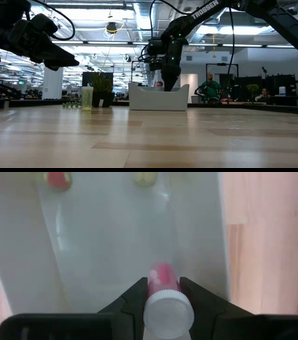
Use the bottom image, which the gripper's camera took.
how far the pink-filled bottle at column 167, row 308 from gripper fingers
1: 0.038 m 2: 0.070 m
1: 0.038 m
